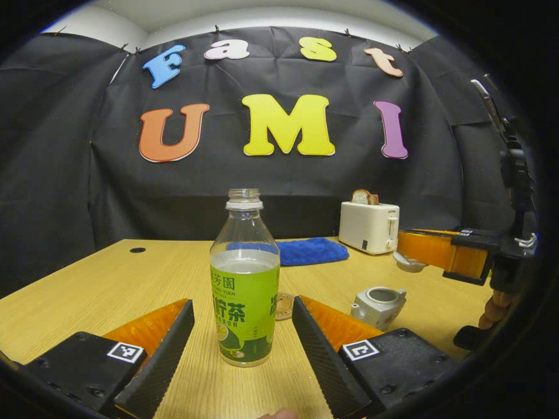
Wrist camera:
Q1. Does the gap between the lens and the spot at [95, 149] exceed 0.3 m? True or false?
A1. True.

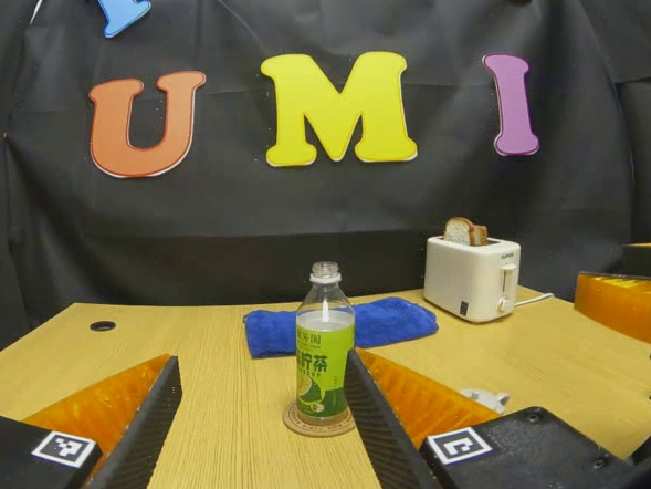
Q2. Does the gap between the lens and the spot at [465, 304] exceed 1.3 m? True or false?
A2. False.

